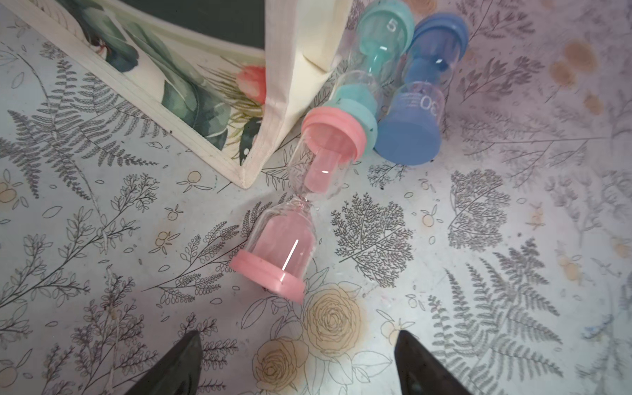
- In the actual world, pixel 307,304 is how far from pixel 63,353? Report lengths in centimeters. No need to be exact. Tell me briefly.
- A string stretched from pixel 307,304 to pixel 63,353 would measure 13cm.
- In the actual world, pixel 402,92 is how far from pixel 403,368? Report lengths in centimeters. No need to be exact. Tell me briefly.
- A string stretched from pixel 402,92 to pixel 403,368 would measure 15cm.
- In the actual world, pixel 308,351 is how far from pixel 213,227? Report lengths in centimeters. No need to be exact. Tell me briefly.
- A string stretched from pixel 308,351 to pixel 213,227 would measure 9cm.
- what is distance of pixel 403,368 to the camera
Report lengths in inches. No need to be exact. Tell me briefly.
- Pixel 403,368 lies at roughly 3in from the camera.
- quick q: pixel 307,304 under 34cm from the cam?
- yes
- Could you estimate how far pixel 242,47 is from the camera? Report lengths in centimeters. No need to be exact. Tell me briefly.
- The distance from the camera to pixel 242,47 is 10cm.
